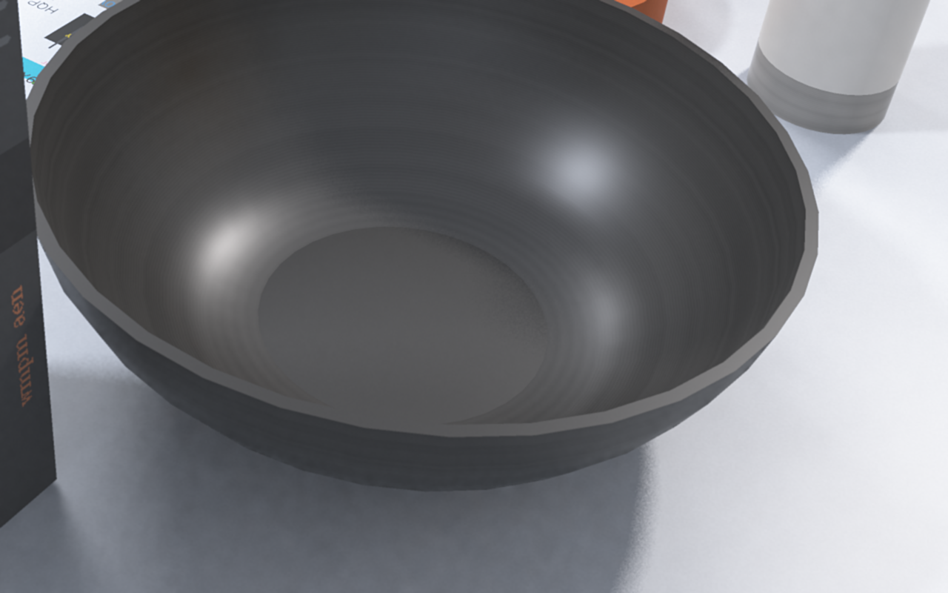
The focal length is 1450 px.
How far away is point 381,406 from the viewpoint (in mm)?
339

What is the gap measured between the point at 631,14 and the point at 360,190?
8.7 centimetres

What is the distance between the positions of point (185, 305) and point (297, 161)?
0.062 metres

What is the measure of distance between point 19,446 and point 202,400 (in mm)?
49

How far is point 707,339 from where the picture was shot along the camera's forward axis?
0.337m

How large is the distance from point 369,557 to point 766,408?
112 mm

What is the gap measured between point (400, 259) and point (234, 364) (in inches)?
2.35

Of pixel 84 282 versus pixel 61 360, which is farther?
pixel 61 360

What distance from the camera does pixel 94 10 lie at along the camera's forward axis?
0.456 metres

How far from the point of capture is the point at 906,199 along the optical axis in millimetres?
439

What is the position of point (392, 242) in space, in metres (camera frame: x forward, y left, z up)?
(0.385, 0.022, 0.014)

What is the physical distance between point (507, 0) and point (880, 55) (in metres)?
0.125

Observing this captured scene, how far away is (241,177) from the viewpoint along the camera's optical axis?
0.381 meters

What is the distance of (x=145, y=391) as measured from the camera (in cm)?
33.8

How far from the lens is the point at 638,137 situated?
1.270ft

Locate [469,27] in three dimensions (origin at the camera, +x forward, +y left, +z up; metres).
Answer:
(0.400, 0.001, 0.074)

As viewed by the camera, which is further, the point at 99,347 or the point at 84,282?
the point at 99,347

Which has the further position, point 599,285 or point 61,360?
point 599,285

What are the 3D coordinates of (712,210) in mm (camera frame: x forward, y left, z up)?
(366, -60, 22)

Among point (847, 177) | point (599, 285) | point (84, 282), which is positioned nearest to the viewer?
point (84, 282)

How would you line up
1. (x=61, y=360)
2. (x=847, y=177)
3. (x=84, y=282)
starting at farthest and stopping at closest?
(x=847, y=177) → (x=61, y=360) → (x=84, y=282)

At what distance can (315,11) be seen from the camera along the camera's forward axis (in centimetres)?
39.2

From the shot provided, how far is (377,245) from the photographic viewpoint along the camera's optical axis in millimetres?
383
